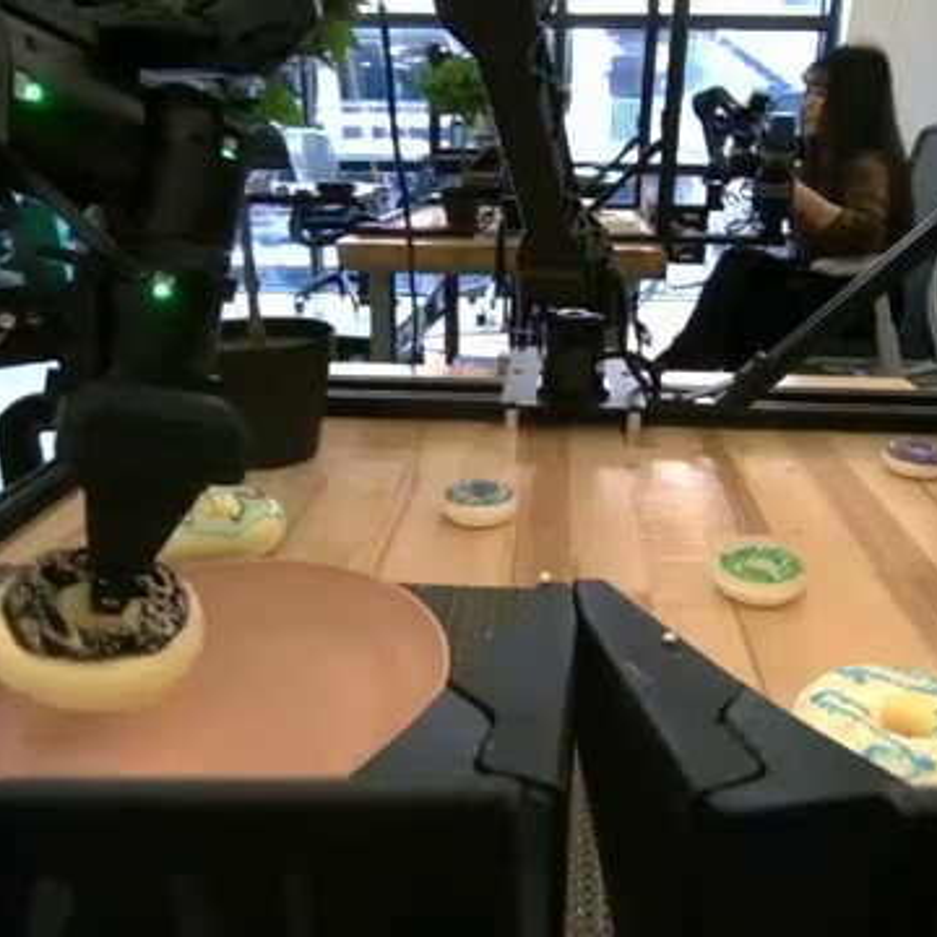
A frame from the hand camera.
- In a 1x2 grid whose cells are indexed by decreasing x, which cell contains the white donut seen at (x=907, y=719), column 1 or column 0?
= column 0
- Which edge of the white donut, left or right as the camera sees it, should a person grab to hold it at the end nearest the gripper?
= left
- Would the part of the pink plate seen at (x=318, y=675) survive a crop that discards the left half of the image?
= no
